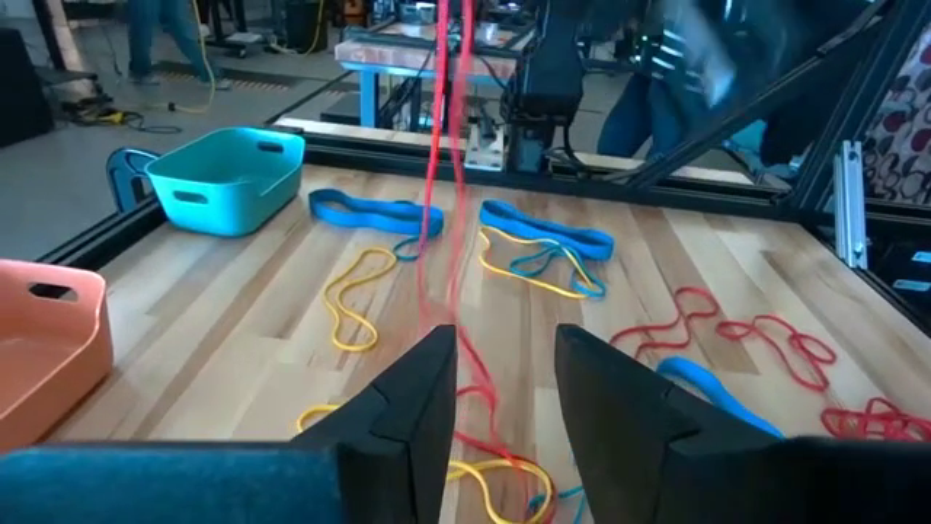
Give me the depth of the orange basket at (x=56, y=347).
[A] 16.8 centimetres
[B] 30.4 centimetres
[B] 30.4 centimetres

State the lateral offset of the orange basket at (x=56, y=347) with respect to the gripper tips.
[A] left by 28.0 centimetres
[B] right by 28.0 centimetres
[A] left by 28.0 centimetres

